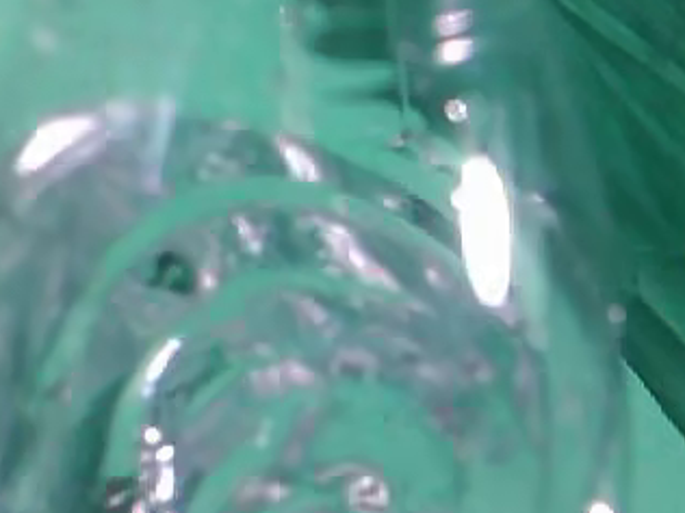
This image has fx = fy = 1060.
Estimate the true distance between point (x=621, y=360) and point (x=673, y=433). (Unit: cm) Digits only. 3.5
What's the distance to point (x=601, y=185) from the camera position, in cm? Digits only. 48.1
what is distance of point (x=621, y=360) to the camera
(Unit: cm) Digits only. 45.3
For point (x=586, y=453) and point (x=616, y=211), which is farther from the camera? point (x=616, y=211)
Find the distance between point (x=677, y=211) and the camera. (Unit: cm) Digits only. 46.4
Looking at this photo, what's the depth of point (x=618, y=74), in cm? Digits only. 46.8
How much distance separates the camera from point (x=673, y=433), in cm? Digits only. 44.4
